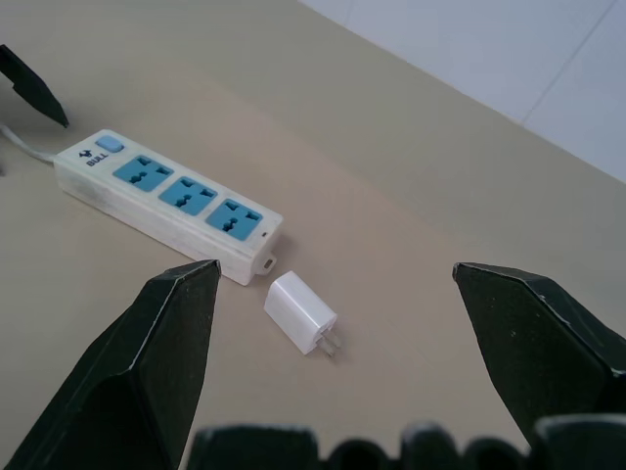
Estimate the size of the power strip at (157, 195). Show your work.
True size ≈ 17.8 cm
Opposite edges: (67, 148), (275, 257)
Size in pixels = √((275 - 67)² + (257 - 148)²) = 235 px
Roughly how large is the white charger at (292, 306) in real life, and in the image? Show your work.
True size ≈ 6.8 cm
Opposite edges: (270, 284), (335, 349)
Size in pixels = √((335 - 270)² + (349 - 284)²) = 92 px
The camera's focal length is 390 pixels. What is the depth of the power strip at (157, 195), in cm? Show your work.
Distance = focal length · true size / size in pixels = 390 · 17.8 / 235 = 29.5 cm
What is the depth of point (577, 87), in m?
0.568
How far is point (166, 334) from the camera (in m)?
0.067
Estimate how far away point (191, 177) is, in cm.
30.4
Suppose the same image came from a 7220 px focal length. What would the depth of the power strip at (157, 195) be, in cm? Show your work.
Distance = focal length · true size / size in pixels = 7220 · 17.8 / 235 = 546.9 cm
